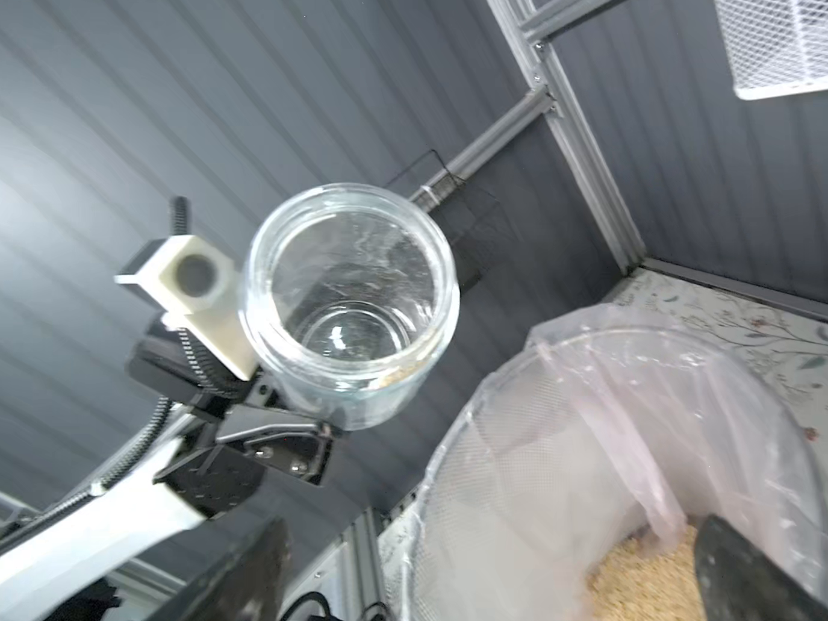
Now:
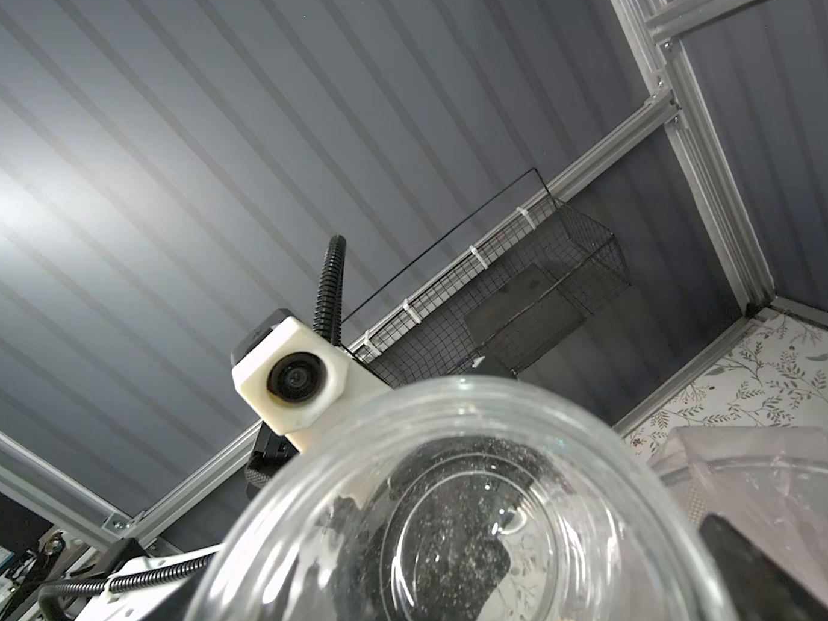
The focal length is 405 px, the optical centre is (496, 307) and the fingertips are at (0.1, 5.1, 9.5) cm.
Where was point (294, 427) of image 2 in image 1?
[200, 308]
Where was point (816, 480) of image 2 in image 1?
[604, 333]
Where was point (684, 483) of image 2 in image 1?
[533, 361]
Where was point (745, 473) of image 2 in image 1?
[567, 342]
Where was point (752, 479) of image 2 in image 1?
[570, 344]
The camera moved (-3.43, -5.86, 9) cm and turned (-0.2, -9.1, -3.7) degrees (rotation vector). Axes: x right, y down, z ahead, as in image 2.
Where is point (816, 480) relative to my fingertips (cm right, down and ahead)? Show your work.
In image 1: (604, 333)
Lens distortion: small
Corrected for the turn = (604, 333) rotated by (0.2, 9.1, 3.7) degrees = (674, 343)
Shift in x = 674 - 816 = -142 px
Pixels from centre = 674 - 496 = 178 px
Depth = (focal length * move right - pixels from centre * move ahead) / shift = (405 * (-3.43) - 178 * 9) / (-142) = (-1389.15 - 1602) / (-142) = -2991.15 / (-142) = 21.1 cm
Right of the camera: about 16.7 cm
Down from the camera: about 8.4 cm
Offset = (right, down, depth) - fingertips = (16.7, 8.4, 21.1) - (0.1, 5.1, 9.5) = (16.6, 3.3, 11.6) cm
If I closed now, would that point be between the fingertips? no
